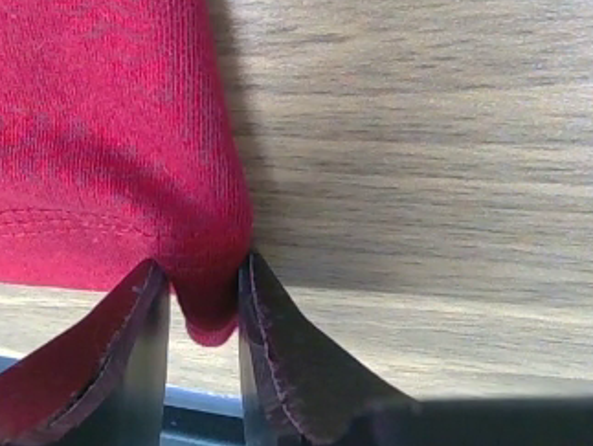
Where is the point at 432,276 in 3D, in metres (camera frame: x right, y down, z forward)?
(0.025, 0.010, 0.140)

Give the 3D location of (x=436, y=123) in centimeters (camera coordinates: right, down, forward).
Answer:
(2.1, -1.5, 11.4)

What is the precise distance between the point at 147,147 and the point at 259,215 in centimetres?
2.7

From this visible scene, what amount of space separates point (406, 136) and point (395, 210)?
0.017 meters

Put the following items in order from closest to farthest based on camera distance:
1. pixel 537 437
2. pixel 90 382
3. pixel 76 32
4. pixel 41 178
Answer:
pixel 537 437 → pixel 90 382 → pixel 76 32 → pixel 41 178

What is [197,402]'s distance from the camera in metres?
0.205

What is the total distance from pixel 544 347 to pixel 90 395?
3.92 inches

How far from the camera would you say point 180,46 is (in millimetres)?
107

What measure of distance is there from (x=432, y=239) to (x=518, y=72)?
1.50 inches

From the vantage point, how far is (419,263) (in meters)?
0.139

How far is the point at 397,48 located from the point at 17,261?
9.5cm

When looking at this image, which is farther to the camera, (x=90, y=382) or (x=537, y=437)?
(x=90, y=382)

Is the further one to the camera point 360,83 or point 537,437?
point 360,83

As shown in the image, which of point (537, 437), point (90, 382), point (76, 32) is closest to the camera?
point (537, 437)

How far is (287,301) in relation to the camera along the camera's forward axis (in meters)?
0.116

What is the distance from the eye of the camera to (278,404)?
0.253ft

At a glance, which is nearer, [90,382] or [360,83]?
[90,382]

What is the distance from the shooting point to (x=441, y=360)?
6.30 inches

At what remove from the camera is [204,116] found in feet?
0.380

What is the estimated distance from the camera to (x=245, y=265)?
0.141 m

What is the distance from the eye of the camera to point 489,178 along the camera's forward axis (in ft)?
0.395

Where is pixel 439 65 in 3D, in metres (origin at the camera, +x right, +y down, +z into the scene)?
(0.021, -0.023, 0.107)
